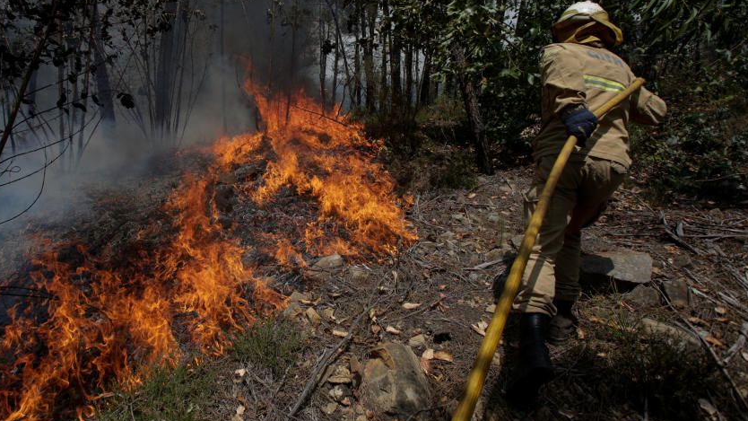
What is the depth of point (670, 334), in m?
2.416
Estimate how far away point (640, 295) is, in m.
2.798
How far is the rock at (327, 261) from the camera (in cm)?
366.6
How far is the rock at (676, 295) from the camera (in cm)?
278.1
